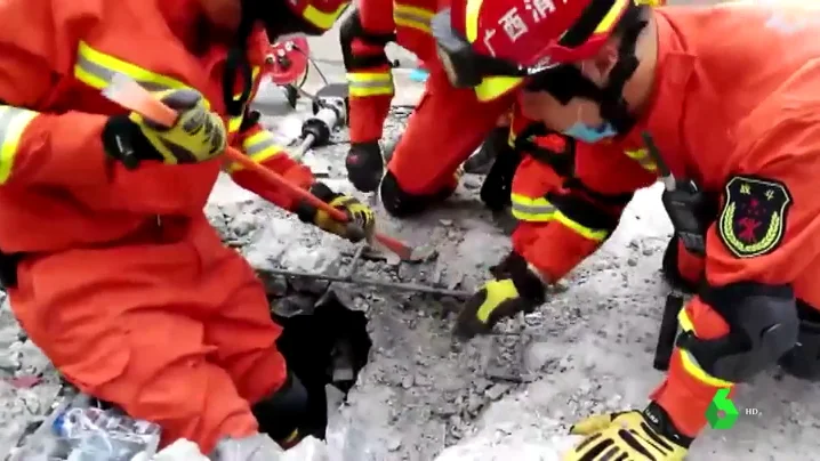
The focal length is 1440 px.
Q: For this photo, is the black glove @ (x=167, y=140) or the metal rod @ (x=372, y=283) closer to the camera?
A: the black glove
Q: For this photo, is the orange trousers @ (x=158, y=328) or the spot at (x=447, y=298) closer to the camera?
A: the orange trousers @ (x=158, y=328)
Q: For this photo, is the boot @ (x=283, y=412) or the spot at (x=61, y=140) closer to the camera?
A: the spot at (x=61, y=140)
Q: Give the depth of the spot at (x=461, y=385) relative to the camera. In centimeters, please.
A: 315.1 cm
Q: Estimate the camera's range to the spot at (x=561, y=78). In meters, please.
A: 2.713 m
